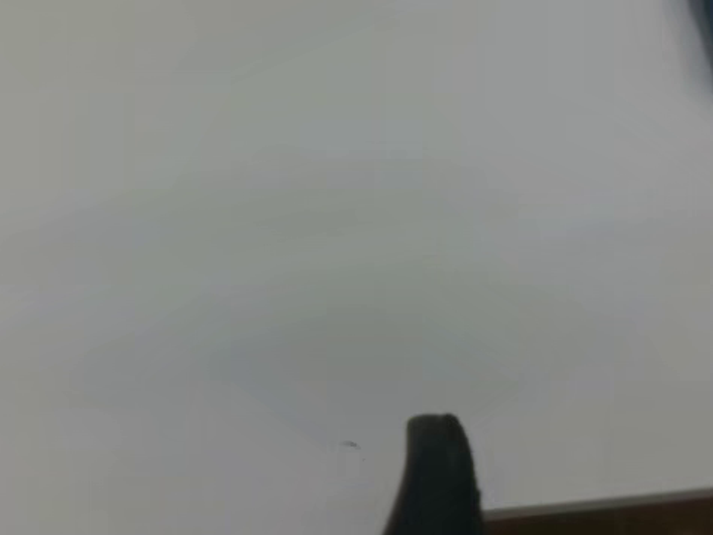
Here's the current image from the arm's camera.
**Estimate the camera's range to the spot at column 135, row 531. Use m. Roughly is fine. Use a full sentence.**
From the lens, the spot at column 135, row 531 is about 0.37 m away.

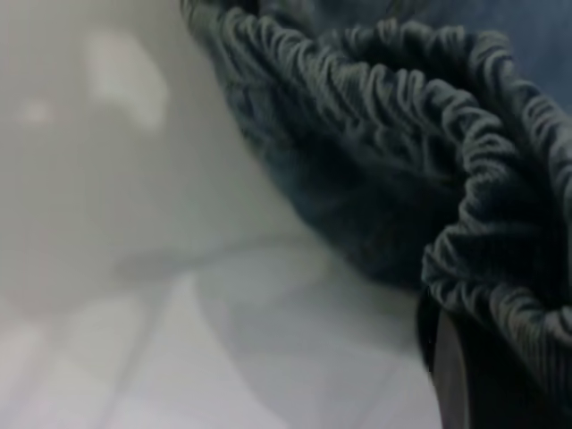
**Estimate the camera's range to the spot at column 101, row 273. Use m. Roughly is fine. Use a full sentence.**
From the lens, the spot at column 101, row 273 is about 0.19 m away.

